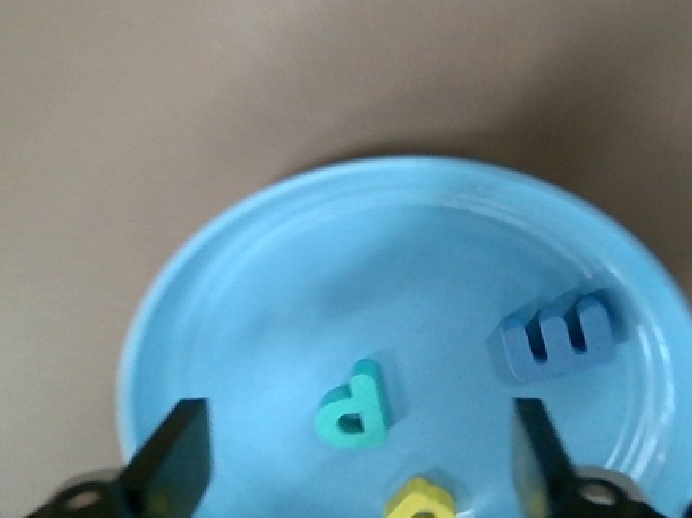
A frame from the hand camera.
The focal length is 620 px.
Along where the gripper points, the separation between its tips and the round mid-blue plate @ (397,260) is 4.4 cm.
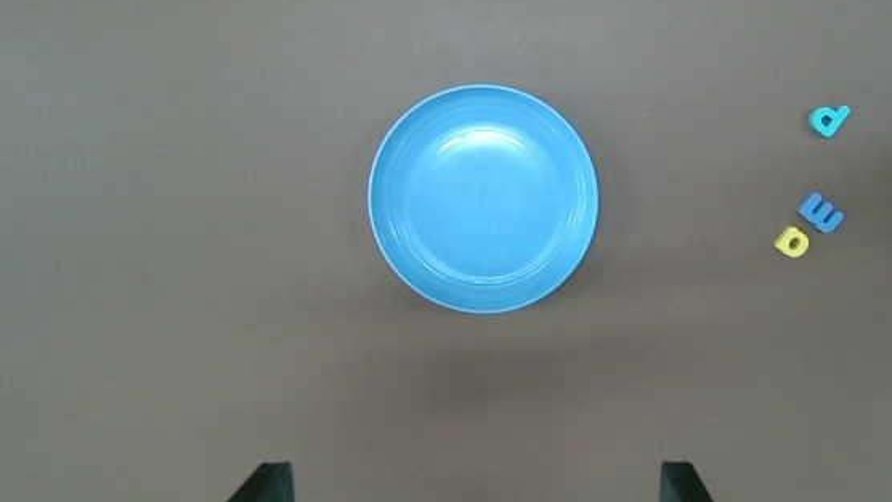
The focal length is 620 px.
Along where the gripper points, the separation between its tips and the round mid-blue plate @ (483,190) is 39.5 cm.
